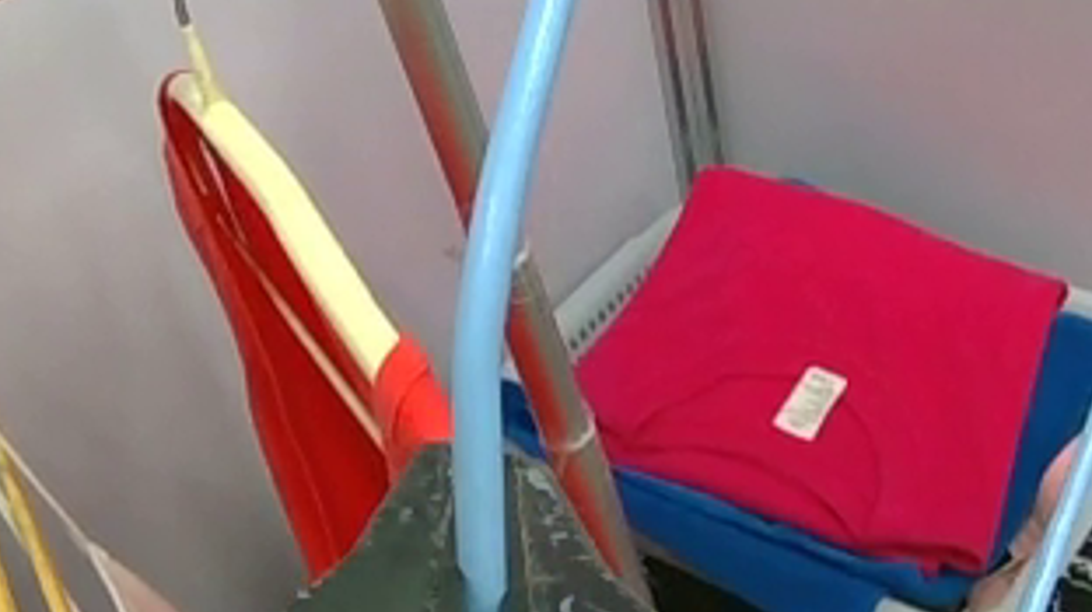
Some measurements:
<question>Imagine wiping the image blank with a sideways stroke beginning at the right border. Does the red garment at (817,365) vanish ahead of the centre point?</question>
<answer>yes</answer>
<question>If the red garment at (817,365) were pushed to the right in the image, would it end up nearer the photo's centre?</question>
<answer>no</answer>
